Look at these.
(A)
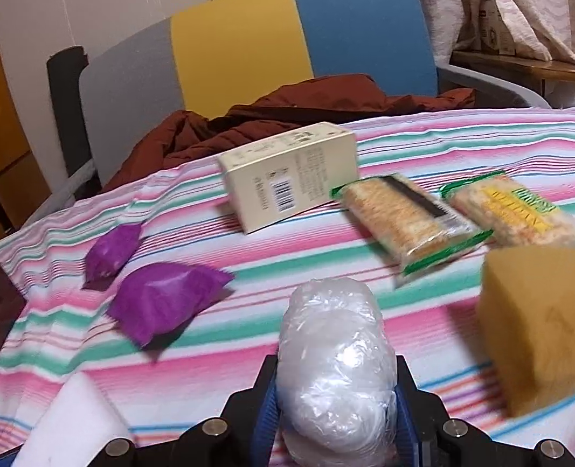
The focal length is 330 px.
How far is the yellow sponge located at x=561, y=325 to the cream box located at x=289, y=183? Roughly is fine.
About 186mm.
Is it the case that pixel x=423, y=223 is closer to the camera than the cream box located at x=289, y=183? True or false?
true
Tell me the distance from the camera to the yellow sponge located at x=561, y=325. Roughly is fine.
Maybe 80mm.
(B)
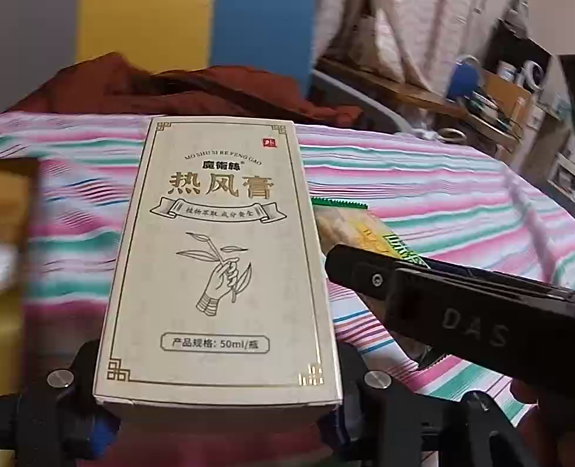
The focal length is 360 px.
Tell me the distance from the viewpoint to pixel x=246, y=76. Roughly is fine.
That's 648mm.
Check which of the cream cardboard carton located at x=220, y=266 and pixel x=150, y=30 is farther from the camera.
Pixel x=150, y=30 is deeper.
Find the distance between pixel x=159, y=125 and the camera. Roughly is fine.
Its depth is about 108mm.
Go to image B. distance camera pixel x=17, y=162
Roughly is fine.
The camera is 201mm from pixel x=17, y=162.
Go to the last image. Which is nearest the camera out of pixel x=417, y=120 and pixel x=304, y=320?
Pixel x=304, y=320 sits closer.
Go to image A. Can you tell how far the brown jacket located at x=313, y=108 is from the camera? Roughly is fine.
498mm or so.
